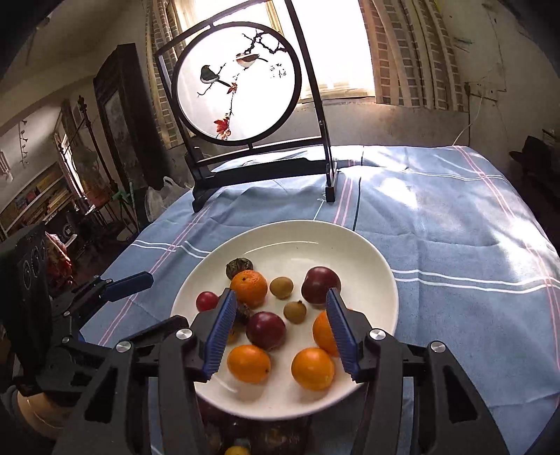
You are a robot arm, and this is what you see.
nearer to lens (point 375,335 / point 310,197):
point 375,335
range to point 149,257:
405 mm
est. distance point 310,197 to point 238,93:
278 mm
point 372,230 vs point 282,365 nearer:
point 282,365
camera-to-point 296,119 distance:
1027 mm
depth to point 238,93:
380 mm
distance point 282,365 to point 375,335:
142 mm
point 296,119 ↔ point 149,257 distance:
988 mm
